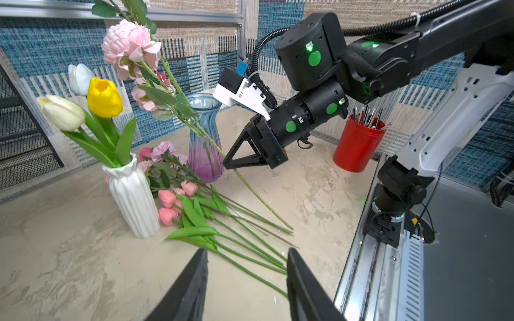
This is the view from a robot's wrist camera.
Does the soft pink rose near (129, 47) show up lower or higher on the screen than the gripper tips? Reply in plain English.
In the image, the soft pink rose near (129, 47) appears higher than the gripper tips.
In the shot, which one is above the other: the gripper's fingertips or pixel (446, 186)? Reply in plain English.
In the shot, pixel (446, 186) is above the gripper's fingertips.
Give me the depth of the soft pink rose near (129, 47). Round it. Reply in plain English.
23 centimeters or so.
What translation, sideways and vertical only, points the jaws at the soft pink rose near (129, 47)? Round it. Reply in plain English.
The offset is 15 centimeters left and 10 centimeters up.
